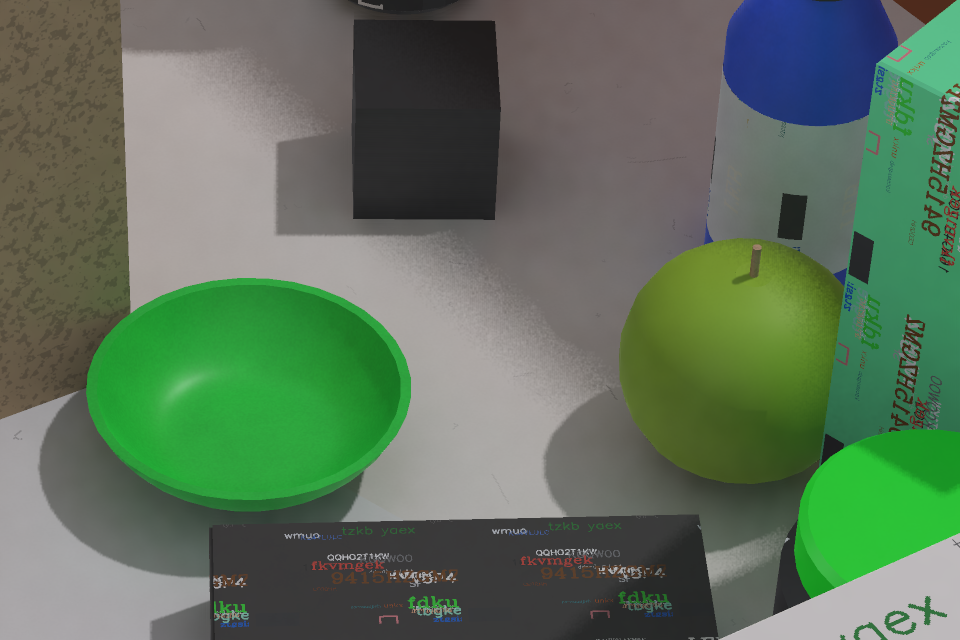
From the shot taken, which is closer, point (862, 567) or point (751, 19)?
point (862, 567)

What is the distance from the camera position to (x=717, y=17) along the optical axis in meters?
1.207

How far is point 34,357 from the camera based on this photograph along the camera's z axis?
1.041 metres

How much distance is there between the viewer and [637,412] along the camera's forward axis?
1.023m

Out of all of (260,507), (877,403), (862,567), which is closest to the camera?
(862,567)

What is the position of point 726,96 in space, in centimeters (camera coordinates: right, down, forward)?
(7.2, -6.5, 106.3)

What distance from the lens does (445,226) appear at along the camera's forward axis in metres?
1.122

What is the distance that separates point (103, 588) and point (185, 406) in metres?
0.072

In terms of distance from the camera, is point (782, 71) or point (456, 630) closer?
point (456, 630)

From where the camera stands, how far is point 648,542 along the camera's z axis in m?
0.982

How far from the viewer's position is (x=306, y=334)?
1.061m

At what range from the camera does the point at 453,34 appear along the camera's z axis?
1122 mm

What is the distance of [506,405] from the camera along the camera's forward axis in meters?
1.063

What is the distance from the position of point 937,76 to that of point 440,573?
0.202 metres

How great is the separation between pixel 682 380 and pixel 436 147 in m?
0.141

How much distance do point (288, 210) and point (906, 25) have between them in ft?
0.743

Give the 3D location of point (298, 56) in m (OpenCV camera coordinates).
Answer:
(-0.059, -0.086, 1.182)
